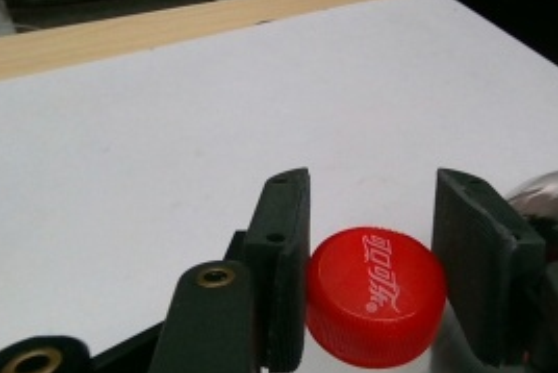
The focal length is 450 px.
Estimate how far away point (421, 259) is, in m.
0.100
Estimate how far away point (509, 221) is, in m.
0.084
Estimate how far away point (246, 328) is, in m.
0.062
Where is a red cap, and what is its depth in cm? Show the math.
Location: (375, 294)
Opposite edges: (376, 228), (376, 367)
Span in pixels = 367 - 228 = 139 px
Real span ≈ 3.0 cm
Distance = focal length × real span / span in pixels = 450 × 3.0 / 139 = 9.7 cm
